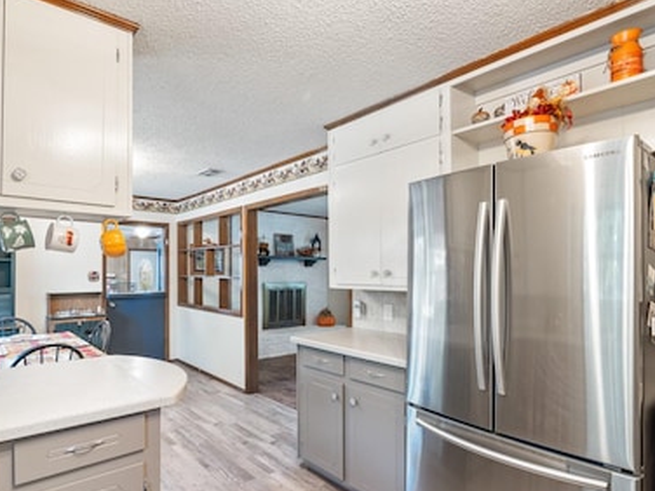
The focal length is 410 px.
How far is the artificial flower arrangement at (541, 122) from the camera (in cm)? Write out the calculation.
Edges: (502, 123), (571, 123)
Real size ≈ 29.3 cm
Size in pixels = 571 − 502 = 69 px
Distance from the camera = focal length × real size / size in pixels = 410 × 29.3 / 69 = 174.1 cm
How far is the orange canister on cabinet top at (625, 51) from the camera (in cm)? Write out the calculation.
Edges: (625, 29), (625, 79)
Real size ≈ 20.1 cm
Size in pixels = 79 − 29 = 50 px
Distance from the camera = focal length × real size / size in pixels = 410 × 20.1 / 50 = 164.8 cm
